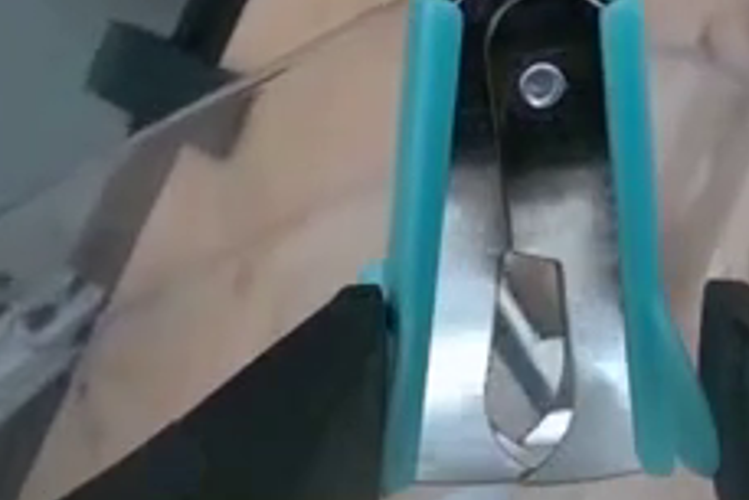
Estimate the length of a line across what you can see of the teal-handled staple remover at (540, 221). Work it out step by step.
Actual size ≈ 2.4 cm
Edge pixels: (390, 227), (655, 217)
Size in pixels = sqrt((655 - 390)^2 + (227 - 217)^2) = 265 px
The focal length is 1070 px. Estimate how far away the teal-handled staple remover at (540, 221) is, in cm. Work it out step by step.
Distance = focal length * actual size / size in pixels = 1070 * 2.4 / 265 = 9.7 cm
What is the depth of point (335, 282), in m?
0.311
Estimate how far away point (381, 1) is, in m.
0.318
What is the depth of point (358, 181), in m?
0.313
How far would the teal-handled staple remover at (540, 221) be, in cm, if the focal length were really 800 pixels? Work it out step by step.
Distance = focal length * actual size / size in pixels = 800 * 2.4 / 265 = 7.2 cm
